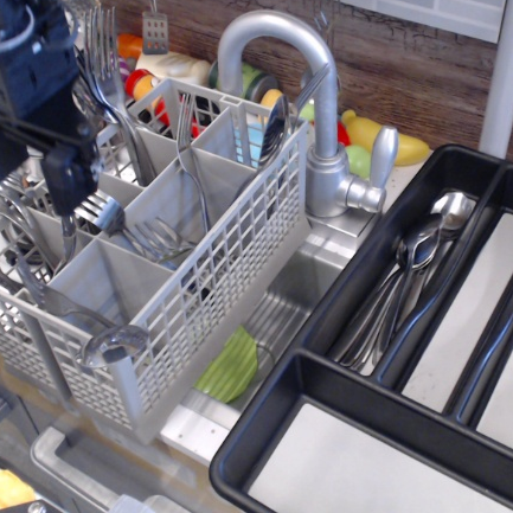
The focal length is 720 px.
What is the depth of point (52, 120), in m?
0.357
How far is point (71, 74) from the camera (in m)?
0.377
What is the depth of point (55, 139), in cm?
36.4
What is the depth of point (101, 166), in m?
0.373
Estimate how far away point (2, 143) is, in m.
0.408
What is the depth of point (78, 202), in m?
0.404
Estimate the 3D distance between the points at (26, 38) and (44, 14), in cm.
1.8
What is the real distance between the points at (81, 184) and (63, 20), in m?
0.090
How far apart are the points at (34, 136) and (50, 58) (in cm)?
4.3
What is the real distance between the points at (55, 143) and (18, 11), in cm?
6.6
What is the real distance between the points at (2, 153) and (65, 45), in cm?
8.7
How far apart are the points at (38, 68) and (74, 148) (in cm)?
4.2
